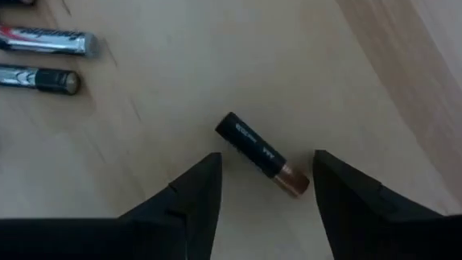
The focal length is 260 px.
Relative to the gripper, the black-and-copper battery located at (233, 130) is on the left.
